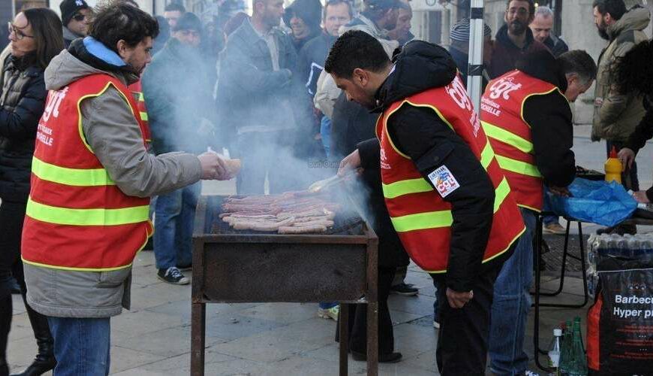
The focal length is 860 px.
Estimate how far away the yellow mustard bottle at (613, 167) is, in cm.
525.4
